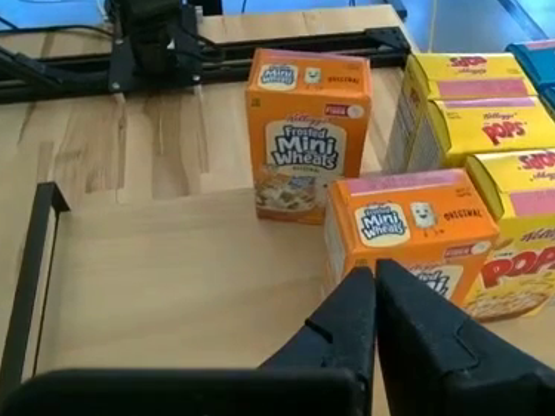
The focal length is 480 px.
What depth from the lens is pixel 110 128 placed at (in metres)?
0.65

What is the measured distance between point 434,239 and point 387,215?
24 mm

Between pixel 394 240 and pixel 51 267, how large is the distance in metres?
0.25

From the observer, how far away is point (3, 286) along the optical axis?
509 mm

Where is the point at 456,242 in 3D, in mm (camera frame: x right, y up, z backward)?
(81, -16, -210)

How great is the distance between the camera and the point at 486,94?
0.27m

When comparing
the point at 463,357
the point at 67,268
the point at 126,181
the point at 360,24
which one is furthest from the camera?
the point at 360,24

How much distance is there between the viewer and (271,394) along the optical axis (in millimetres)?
36

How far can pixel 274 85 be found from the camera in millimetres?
276

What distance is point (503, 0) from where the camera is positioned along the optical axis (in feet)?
9.24

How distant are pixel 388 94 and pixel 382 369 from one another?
25.45 inches

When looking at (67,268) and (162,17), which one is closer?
(67,268)

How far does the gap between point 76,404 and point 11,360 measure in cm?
27.8

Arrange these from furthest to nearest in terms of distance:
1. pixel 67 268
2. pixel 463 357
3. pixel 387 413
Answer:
pixel 67 268 → pixel 387 413 → pixel 463 357

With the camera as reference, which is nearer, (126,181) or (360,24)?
(126,181)

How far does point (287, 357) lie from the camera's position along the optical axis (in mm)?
63

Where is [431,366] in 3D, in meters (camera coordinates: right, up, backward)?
(0.021, -0.021, -0.062)

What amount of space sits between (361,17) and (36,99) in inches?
20.83

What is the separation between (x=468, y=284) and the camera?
245 mm

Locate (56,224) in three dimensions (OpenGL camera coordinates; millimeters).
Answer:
(-158, -12, -365)

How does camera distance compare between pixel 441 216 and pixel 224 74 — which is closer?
pixel 441 216

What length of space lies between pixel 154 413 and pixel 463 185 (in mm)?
210

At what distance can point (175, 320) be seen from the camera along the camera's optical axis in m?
0.32
